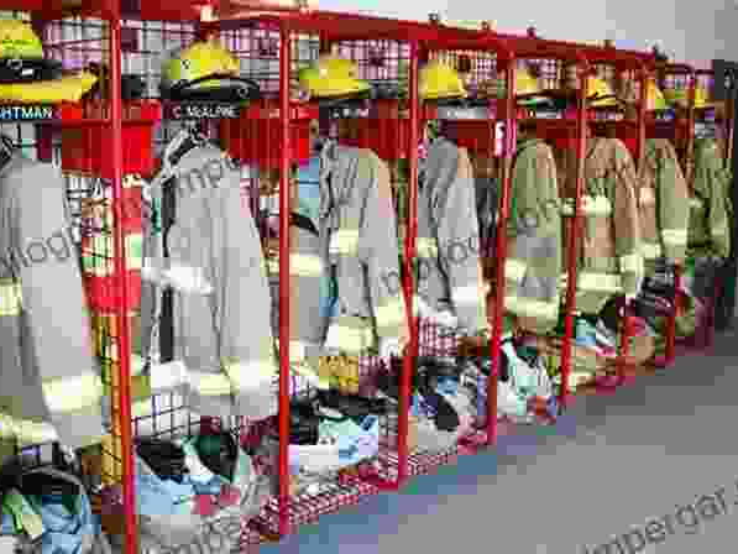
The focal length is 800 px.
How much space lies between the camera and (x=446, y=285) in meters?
3.85

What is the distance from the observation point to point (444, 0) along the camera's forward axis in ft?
14.2

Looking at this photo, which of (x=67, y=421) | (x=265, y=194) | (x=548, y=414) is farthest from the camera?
(x=548, y=414)

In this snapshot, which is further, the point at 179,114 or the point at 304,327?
the point at 304,327

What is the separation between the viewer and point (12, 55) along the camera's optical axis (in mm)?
2240

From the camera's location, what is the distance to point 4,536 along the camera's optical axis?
2.44 metres

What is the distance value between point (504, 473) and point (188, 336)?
195 centimetres

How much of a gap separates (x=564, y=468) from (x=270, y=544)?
5.33ft

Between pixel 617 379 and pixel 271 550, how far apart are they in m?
2.82

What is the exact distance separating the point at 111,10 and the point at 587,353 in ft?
11.7

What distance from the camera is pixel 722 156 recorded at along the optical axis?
6436 mm

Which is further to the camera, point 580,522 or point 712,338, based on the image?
point 712,338

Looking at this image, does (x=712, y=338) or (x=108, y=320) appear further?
(x=712, y=338)

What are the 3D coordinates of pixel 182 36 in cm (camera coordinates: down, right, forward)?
(-99, -77, 330)

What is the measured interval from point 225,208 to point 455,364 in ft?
6.78

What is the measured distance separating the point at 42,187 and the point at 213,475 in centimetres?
129

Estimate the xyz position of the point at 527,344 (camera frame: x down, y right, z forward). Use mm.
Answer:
(405, 951, 4770)

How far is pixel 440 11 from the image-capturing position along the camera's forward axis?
4.33m

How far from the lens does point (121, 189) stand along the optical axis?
2490 millimetres

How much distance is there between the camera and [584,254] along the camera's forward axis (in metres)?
4.61

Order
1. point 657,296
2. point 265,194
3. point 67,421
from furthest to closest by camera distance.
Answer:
point 657,296 → point 265,194 → point 67,421

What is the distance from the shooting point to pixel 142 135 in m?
2.68

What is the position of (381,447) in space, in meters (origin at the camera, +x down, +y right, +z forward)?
(0.84, 0.06, 3.94)
